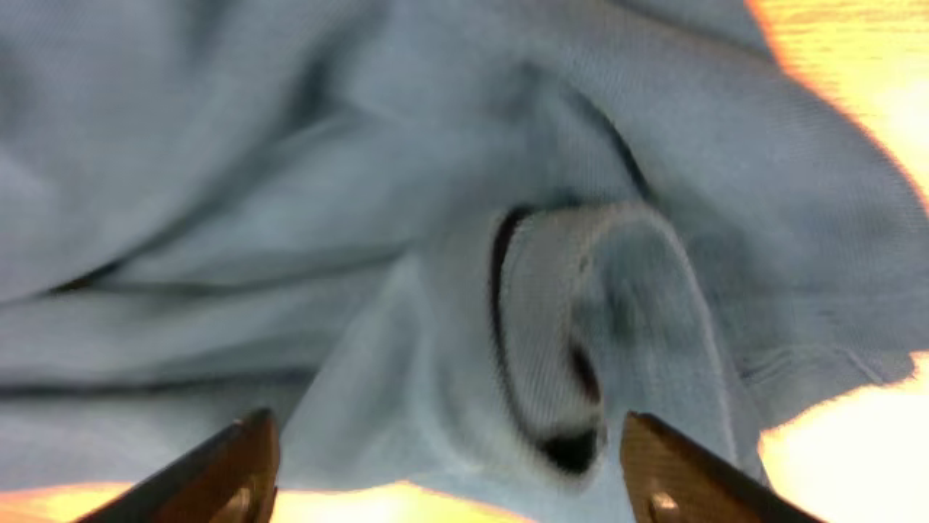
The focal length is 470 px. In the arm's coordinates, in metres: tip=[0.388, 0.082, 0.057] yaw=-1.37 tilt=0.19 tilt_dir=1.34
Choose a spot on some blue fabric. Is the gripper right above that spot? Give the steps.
Blue fabric: at (456, 225)
Spot straight below the gripper: (487, 327)
Offset right in the image ≈ -0.012 m
Offset up in the image ≈ 0.025 m
Image right, in the arm's axes = (cos(yaw), sin(yaw)) = (cos(-1.37), sin(-1.37)) = (0.199, -0.980)
Image up, in the arm's axes = (-sin(yaw), cos(yaw)) = (0.980, 0.199)
Move = offset right · image right + offset up · image up = -0.012 · (0.199, -0.980) + 0.025 · (0.980, 0.199) = (0.022, 0.017) m
Target = tip + move = (0.388, 0.082) + (0.022, 0.017) = (0.410, 0.099) m
Distance to move = √(0.022² + 0.017²) = 0.028 m
Lined up (within 0.02 m)? 0.028 ≥ 0.02, so no
